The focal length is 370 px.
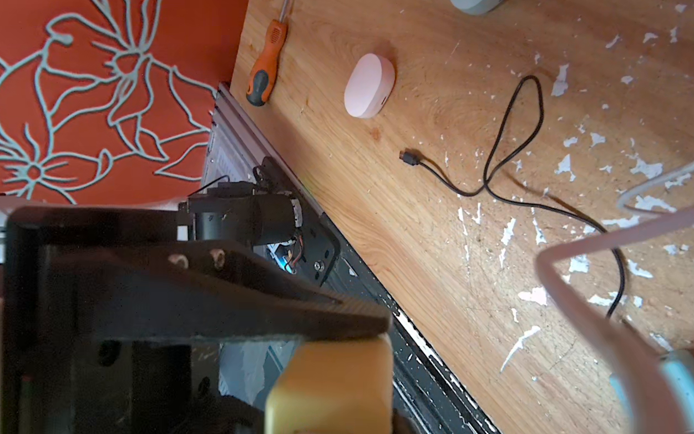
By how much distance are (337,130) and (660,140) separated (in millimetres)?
298

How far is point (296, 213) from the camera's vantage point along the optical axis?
0.488m

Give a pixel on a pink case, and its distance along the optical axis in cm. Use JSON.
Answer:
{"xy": [368, 86], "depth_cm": 37.0}

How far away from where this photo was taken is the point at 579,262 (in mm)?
263

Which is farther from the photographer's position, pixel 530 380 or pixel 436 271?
pixel 436 271

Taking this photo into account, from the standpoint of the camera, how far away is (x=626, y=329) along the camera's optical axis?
0.240 metres

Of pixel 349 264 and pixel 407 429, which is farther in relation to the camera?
pixel 349 264

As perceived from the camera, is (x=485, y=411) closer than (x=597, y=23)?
No

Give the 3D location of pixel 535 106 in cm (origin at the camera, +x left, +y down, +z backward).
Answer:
(-13.7, -7.5, -28.1)

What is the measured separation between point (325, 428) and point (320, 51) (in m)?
0.452

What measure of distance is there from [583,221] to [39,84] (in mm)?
688

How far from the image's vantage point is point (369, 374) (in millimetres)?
83

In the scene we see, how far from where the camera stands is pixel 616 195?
0.246 meters

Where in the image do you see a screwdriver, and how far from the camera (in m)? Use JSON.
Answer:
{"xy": [274, 53], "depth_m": 0.515}

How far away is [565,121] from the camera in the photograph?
0.266m

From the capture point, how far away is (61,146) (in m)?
0.590

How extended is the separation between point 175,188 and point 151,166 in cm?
6.8

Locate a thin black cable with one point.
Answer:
(536, 113)

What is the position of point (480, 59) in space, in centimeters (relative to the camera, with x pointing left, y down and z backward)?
(-10.8, -11.9, -31.1)

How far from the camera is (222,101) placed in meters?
0.677
